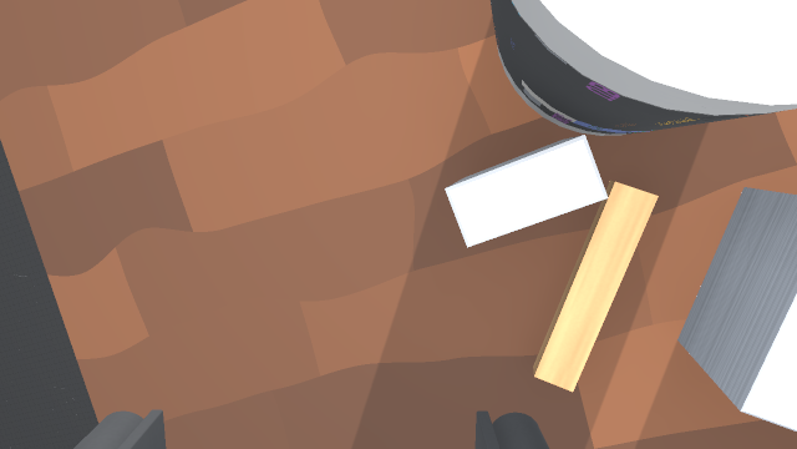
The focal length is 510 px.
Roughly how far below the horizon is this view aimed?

75°

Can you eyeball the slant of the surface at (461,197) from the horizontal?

0°

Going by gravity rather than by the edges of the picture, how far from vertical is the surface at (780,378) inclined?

90°

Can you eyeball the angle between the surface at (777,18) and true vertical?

35°

